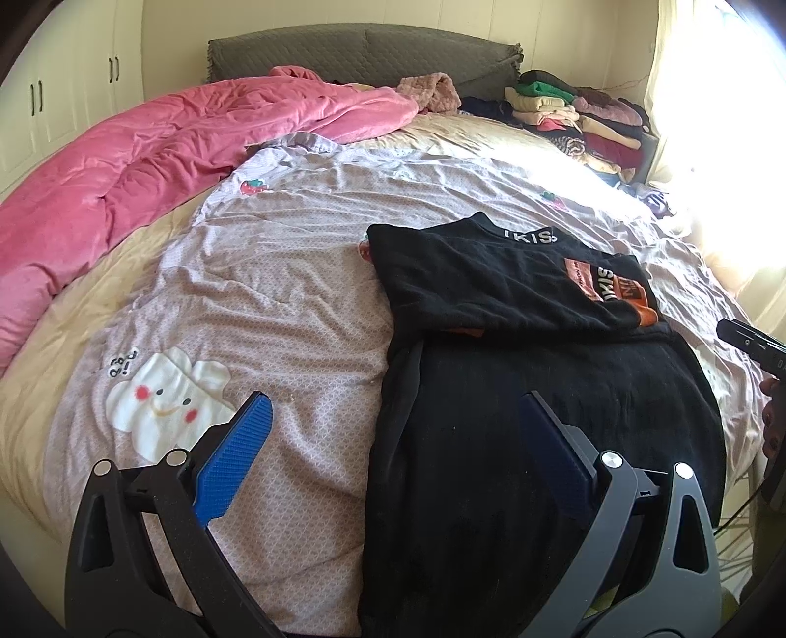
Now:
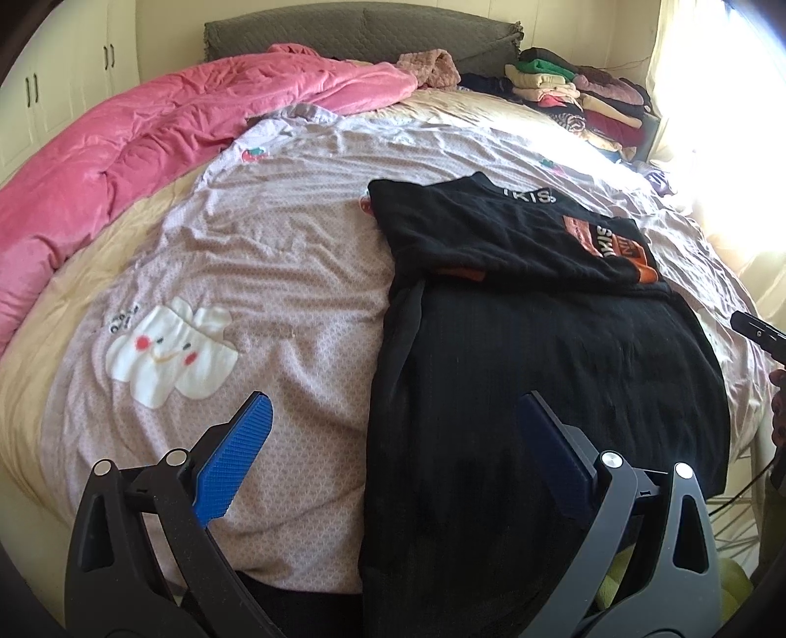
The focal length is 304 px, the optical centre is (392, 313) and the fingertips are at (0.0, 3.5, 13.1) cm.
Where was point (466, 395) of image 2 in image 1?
[462, 462]
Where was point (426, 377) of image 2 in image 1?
[423, 447]
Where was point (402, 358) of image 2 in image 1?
[400, 428]
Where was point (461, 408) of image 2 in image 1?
[456, 475]
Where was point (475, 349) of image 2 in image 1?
[472, 414]
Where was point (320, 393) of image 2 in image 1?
[319, 462]
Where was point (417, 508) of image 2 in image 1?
[412, 566]
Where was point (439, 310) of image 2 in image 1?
[438, 373]
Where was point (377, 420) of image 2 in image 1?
[375, 490]
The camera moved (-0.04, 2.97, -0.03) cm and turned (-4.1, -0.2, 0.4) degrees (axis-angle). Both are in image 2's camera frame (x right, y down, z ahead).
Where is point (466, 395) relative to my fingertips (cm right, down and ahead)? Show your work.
Same point in image 1: (462, 462)
Lens distortion: too large to triangulate
Depth by eye: about 17.0 cm
Right of the camera: about 4.4 cm
Down from the camera: about 4.8 cm
From the fingertips = (right, down, depth) - fingertips = (4.4, 4.8, 17.0) - (0.0, 3.5, 13.1) = (4.4, 1.3, 3.9) cm
Between the fingers? no
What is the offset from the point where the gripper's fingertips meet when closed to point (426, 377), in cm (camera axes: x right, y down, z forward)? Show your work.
Same point in image 1: (423, 447)
Lens distortion: too large to triangulate
Depth by eye: about 17.0 cm
Right of the camera = (x - centre x) * depth / focal length = (426 - 392) * 17.0 / 304 = 1.9 cm
Down from the camera = (y - centre y) * depth / focal length = (377 - 313) * 17.0 / 304 = 3.6 cm
From the fingertips = (right, down, depth) - fingertips = (1.9, 3.6, 17.0) - (0.0, 3.5, 13.1) = (1.9, 0.1, 3.9) cm
Between the fingers? no
